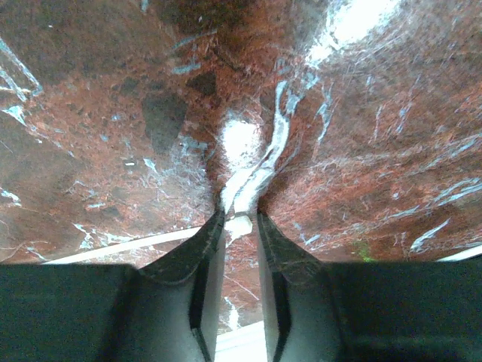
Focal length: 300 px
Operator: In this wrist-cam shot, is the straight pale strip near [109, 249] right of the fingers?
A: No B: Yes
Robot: A
